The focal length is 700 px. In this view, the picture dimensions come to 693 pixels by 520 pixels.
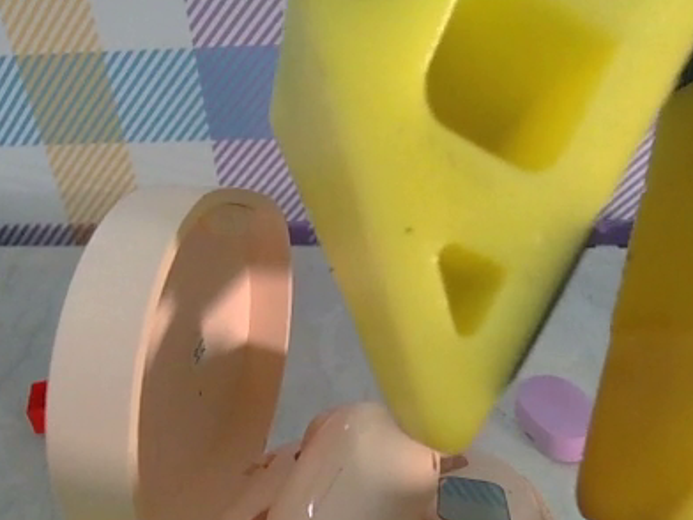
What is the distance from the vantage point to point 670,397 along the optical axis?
0.06 m

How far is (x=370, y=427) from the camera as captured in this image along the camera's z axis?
67 millimetres

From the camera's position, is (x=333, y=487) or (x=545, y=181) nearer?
(x=545, y=181)

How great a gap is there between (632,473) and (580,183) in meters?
0.03

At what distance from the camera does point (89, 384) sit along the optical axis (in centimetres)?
6.4

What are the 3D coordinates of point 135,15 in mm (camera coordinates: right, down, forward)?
(-189, -219, 652)

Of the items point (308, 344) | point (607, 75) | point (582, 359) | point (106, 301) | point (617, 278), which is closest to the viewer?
point (607, 75)

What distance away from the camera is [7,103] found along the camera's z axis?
2.330 ft

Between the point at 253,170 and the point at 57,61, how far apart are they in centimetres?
20.7

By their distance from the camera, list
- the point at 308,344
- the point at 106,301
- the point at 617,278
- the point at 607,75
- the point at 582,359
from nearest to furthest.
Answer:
the point at 607,75
the point at 106,301
the point at 582,359
the point at 308,344
the point at 617,278

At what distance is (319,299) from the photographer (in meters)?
0.57

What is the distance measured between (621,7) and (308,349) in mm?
482

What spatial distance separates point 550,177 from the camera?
4.6 centimetres

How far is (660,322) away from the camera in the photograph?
0.07m

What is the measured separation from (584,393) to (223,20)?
0.45 m

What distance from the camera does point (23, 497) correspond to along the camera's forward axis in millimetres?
408

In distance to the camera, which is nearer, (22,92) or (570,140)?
(570,140)

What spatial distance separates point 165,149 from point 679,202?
682 millimetres

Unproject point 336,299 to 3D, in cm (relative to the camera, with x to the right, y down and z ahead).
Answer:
(-0.7, 3.3, 57.0)

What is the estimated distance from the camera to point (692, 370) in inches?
2.37

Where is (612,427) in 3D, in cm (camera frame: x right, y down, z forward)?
(2.7, 1.7, 6.8)

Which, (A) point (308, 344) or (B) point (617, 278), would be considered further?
(B) point (617, 278)

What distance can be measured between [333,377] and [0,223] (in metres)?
0.49
